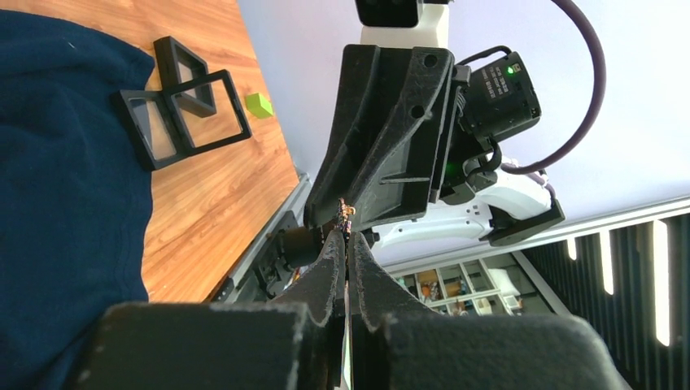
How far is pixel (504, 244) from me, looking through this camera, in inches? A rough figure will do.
22 in.
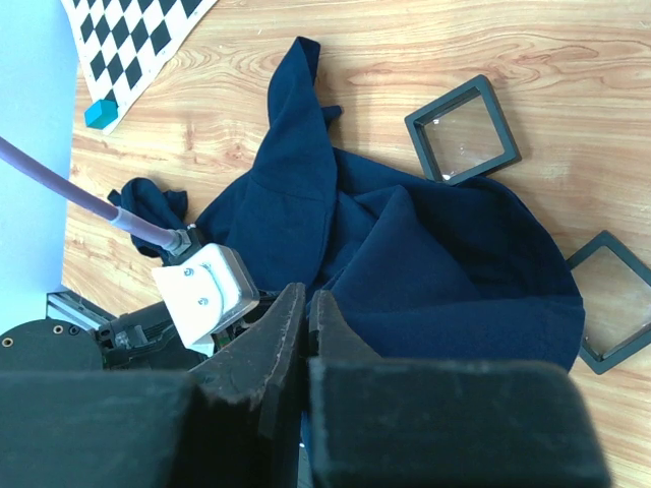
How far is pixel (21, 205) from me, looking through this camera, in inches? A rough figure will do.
29 in.
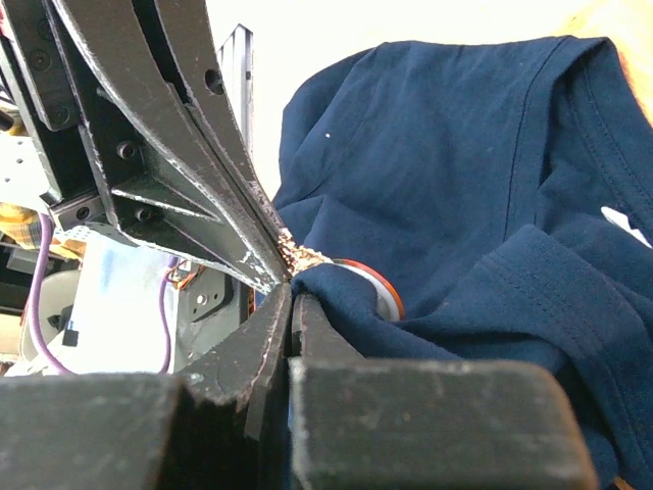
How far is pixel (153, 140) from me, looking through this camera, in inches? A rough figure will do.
5 in.
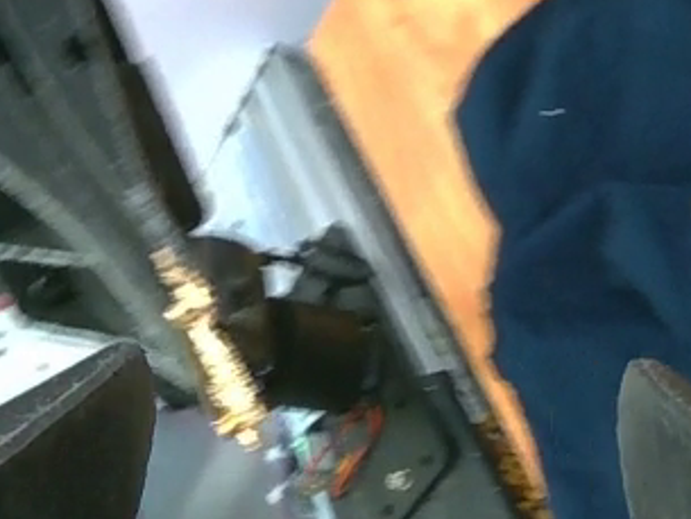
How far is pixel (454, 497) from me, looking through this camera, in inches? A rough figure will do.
19 in.
